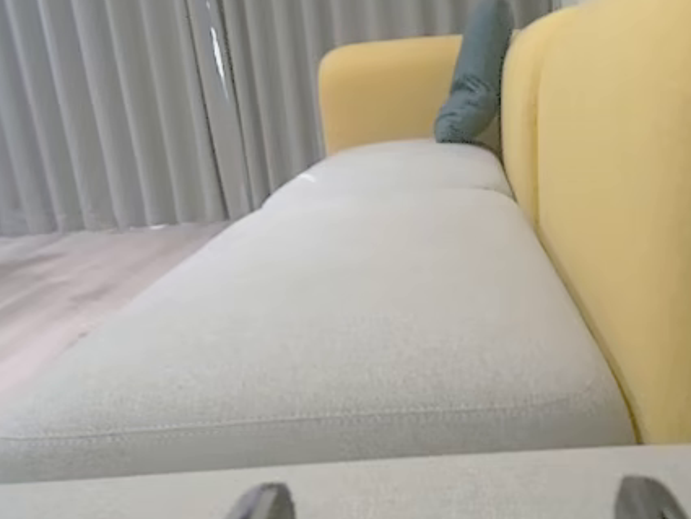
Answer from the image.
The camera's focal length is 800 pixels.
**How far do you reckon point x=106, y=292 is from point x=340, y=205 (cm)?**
I get 150.6 cm.

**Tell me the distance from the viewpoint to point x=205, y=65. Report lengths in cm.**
I'd say 391.0 cm.

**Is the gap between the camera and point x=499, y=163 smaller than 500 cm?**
Yes

